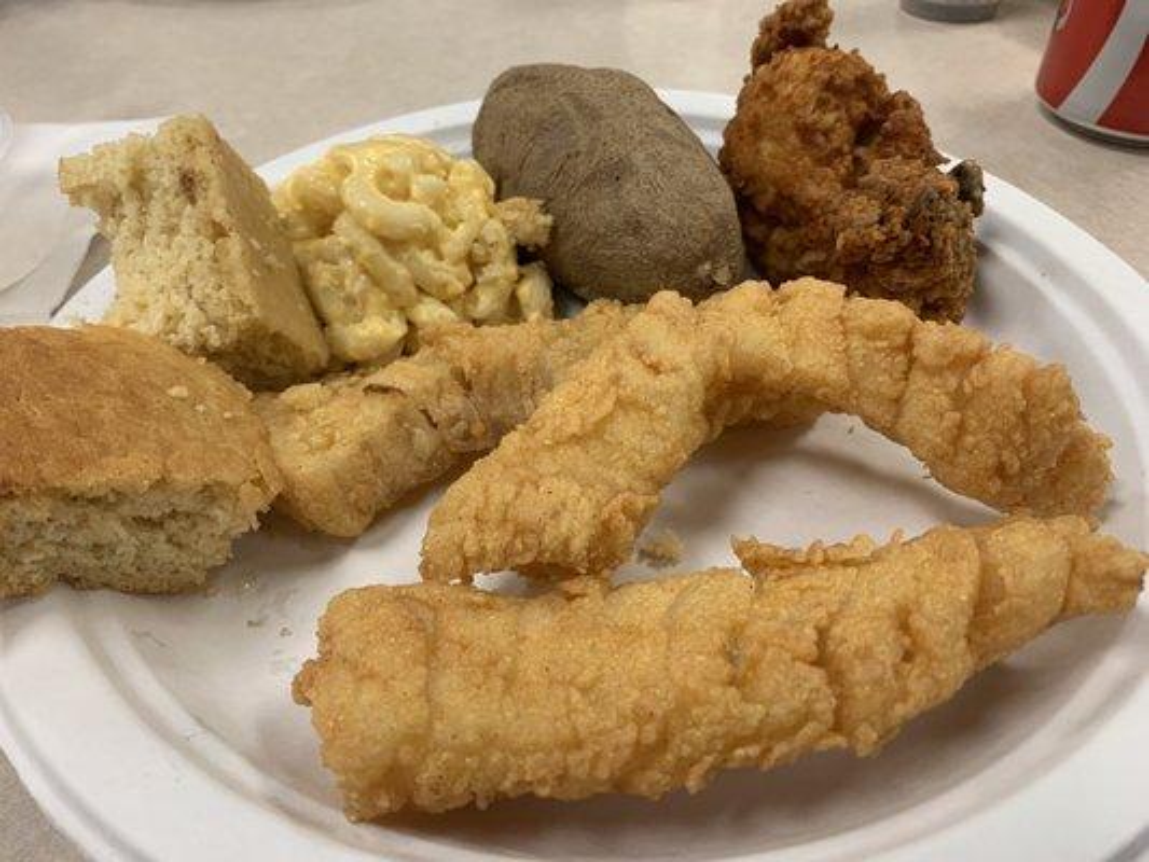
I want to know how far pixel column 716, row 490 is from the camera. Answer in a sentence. I'd estimate 39.5 cm.
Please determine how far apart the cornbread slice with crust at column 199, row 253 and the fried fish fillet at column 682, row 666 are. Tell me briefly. Close to 15.9 cm.
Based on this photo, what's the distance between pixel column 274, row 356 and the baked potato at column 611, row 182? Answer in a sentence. The distance is about 9.7 cm.
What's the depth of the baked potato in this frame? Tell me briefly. Somewhere near 41.3 cm.
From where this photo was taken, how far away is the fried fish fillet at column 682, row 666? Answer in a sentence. I'd estimate 31.6 cm.
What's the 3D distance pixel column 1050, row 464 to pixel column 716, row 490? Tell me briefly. Around 8.0 cm, point to point.
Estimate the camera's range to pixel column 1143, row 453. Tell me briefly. Depth: 37.5 cm.
